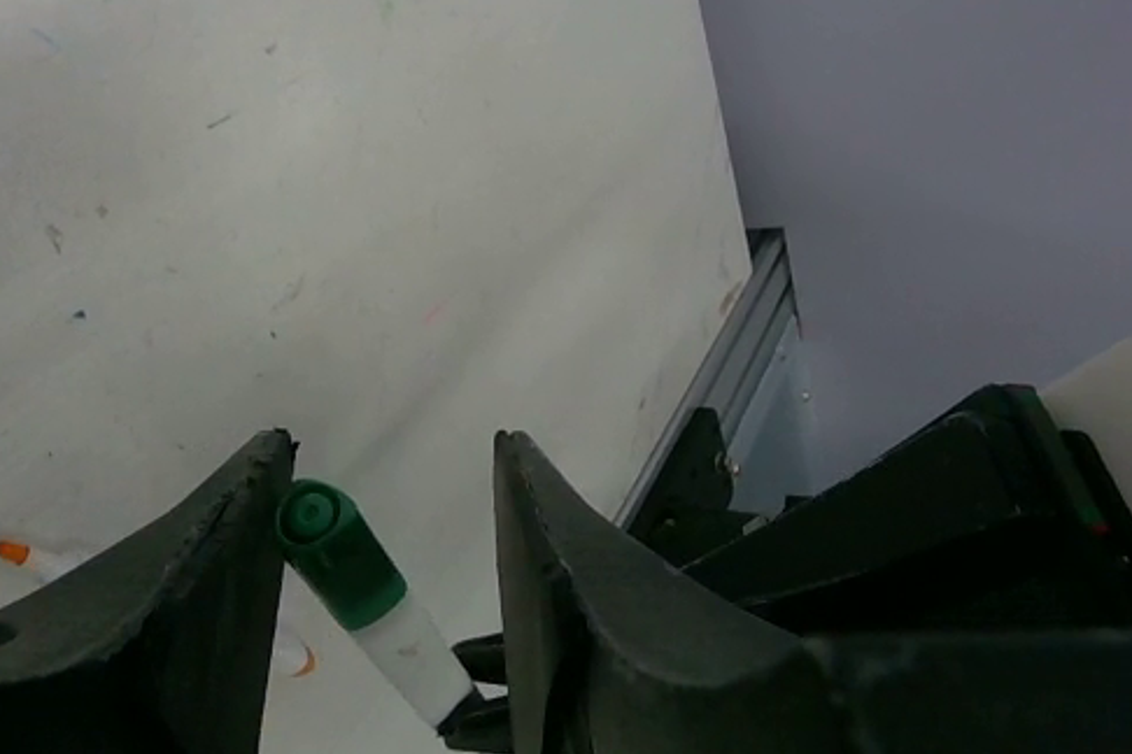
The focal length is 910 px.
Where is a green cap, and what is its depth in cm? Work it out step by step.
Pixel: (329, 545)
Opposite edges: (292, 488), (376, 617)
Span in the image = sqrt((376 - 292)^2 + (617 - 488)^2) = 154 px
Real span: about 2.4 cm
Distance = focal length * real span / span in the image = 910 * 2.4 / 154 = 14.2 cm
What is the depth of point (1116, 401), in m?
0.173
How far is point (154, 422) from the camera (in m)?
0.246
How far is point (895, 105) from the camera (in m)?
0.597
